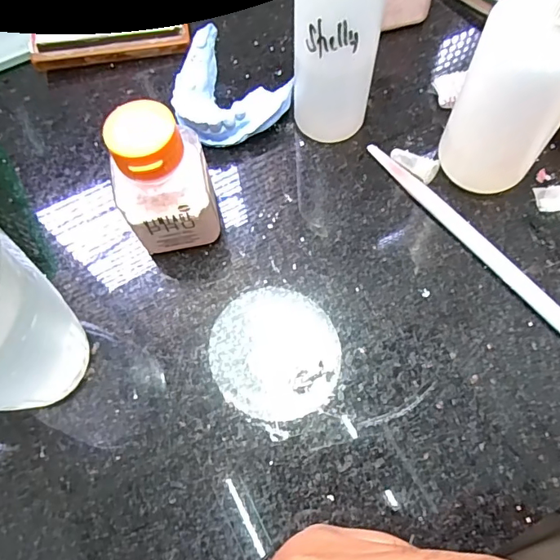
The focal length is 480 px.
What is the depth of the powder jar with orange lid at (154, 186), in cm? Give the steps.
Opposite edges: (142, 99), (174, 251)
Actual size ≈ 7.1 cm
Size in pixels = √((174 − 142)² + (251 − 99)²) = 155 px
Distance from the camera = focal length × actual size ÷ size in pixels = 480 × 7.1 ÷ 155 = 22.0 cm
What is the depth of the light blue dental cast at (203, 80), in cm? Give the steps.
Opposite edges: (190, 42), (288, 110)
Actual size ≈ 6.8 cm
Size in pixels = √((288 − 190)² + (110 − 42)²) = 119 px
Distance from the camera = focal length × actual size ÷ size in pixels = 480 × 6.8 ÷ 119 = 27.4 cm
